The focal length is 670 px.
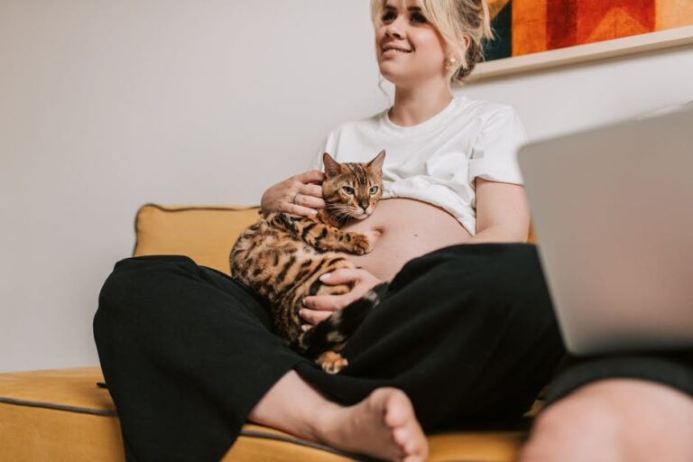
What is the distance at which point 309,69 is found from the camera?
219cm

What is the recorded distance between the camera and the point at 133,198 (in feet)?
8.32

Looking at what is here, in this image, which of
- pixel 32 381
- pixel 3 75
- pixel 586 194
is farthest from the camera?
pixel 3 75

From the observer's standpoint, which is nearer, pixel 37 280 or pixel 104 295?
pixel 104 295

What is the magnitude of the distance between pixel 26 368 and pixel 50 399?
1602mm

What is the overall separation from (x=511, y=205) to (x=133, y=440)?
84 centimetres

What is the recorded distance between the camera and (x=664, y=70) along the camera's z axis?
5.24 feet

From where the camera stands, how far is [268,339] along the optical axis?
3.40 ft

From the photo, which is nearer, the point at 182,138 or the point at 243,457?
the point at 243,457

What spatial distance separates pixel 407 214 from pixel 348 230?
15cm

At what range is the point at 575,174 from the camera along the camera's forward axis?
625mm

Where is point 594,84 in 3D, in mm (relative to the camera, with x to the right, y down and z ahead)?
(626, -371, 1693)

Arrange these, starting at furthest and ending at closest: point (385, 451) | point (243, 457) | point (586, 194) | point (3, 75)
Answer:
point (3, 75) → point (243, 457) → point (385, 451) → point (586, 194)

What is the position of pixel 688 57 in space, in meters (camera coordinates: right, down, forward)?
(0.80, -0.41, 1.57)

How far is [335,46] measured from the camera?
2135mm

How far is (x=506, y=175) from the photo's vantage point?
1.40 m

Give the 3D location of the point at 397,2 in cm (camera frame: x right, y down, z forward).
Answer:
(12, -54, 159)

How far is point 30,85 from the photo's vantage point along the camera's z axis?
2.77m

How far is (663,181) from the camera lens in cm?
60

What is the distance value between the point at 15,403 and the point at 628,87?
1539 mm

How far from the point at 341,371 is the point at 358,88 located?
1.29m

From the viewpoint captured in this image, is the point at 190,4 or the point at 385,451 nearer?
the point at 385,451

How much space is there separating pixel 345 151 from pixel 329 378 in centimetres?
86
